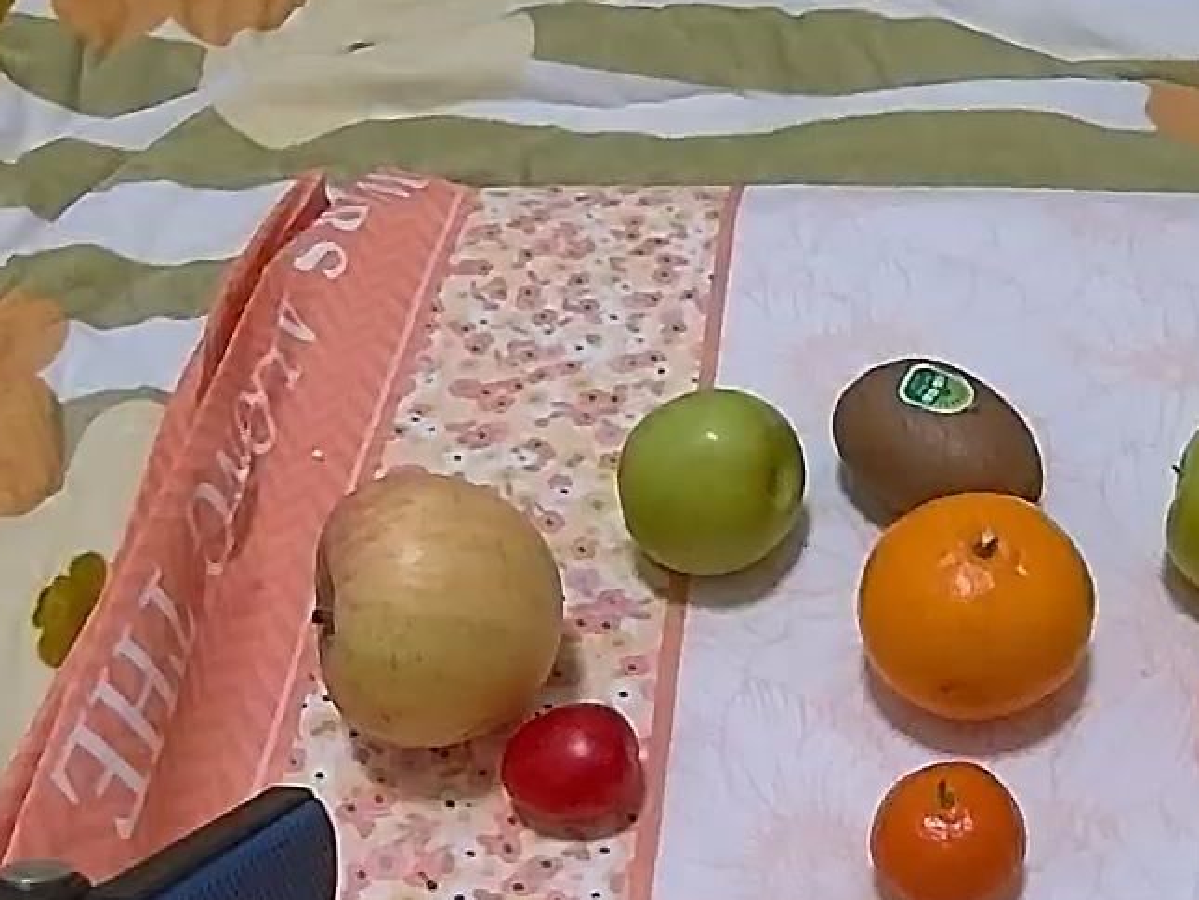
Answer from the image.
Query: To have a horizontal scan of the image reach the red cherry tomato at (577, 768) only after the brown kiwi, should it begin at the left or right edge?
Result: right
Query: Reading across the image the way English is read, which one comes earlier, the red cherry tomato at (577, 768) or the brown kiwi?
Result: the red cherry tomato
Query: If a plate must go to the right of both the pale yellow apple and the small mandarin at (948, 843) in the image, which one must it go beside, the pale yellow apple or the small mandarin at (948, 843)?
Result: the small mandarin
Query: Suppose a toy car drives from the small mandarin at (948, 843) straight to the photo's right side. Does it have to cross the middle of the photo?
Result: no
